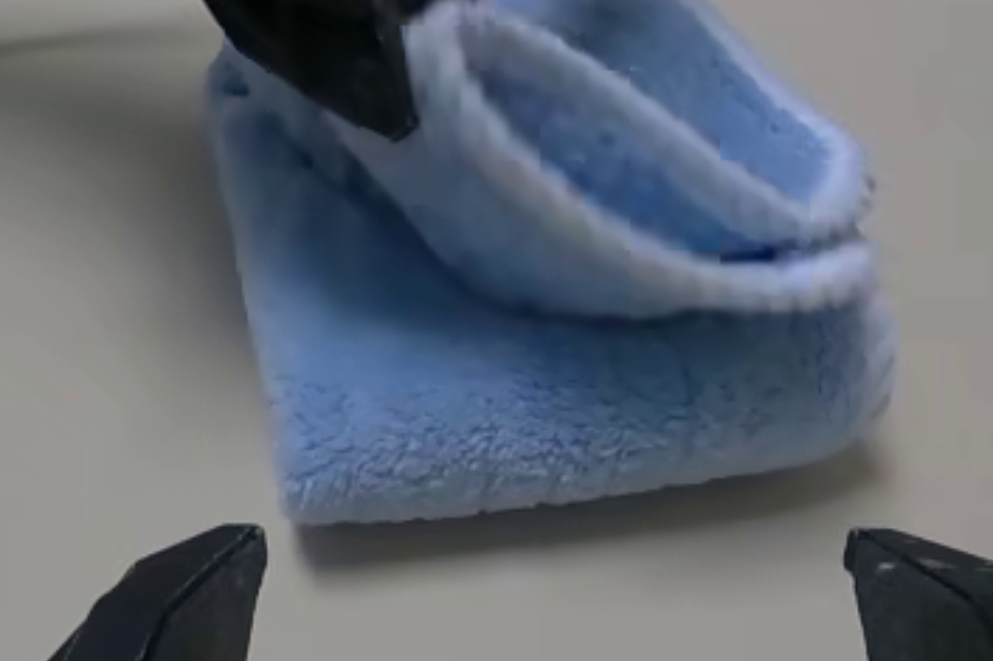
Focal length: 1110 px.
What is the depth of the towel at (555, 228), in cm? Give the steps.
True span: about 13.6 cm
Edge pixels: (244, 289), (865, 168)
Span in pixels = sqrt((865 - 244)^2 + (289 - 168)^2) = 633 px
Depth = focal length * true span / span in pixels = 1110 * 13.6 / 633 = 23.8 cm
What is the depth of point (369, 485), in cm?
21.2
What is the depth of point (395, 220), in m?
0.254
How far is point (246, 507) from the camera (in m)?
0.220
